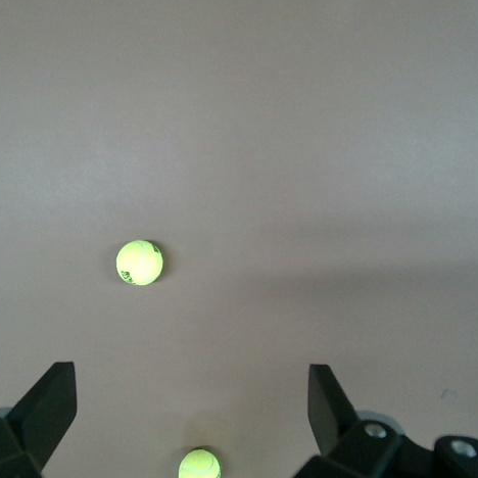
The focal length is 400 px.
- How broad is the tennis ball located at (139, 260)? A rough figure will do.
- 7 centimeters.
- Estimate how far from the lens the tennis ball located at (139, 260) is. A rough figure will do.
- 58 centimeters.
